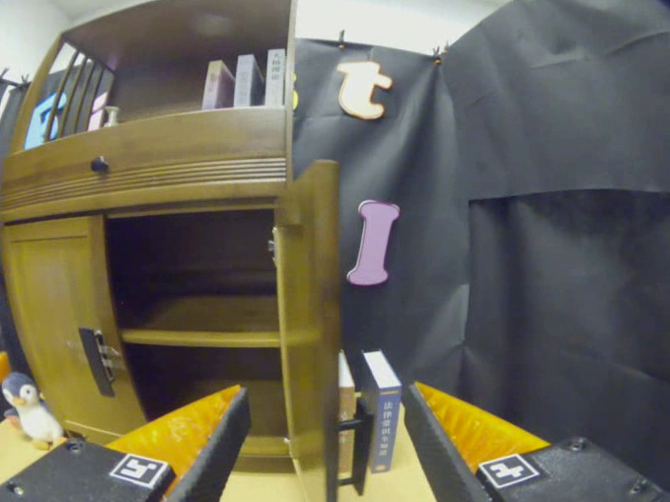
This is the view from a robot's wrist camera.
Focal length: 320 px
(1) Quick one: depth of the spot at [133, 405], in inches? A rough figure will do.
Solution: Roughly 16 inches.
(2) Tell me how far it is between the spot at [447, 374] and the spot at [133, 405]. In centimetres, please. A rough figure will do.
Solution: Roughly 106 centimetres.
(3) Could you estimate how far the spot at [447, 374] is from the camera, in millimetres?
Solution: Roughly 1073 millimetres.
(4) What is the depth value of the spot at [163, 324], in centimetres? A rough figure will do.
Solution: Roughly 47 centimetres.
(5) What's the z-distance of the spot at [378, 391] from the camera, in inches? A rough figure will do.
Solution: Roughly 18 inches.
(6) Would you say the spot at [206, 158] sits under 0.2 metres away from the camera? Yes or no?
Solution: No.
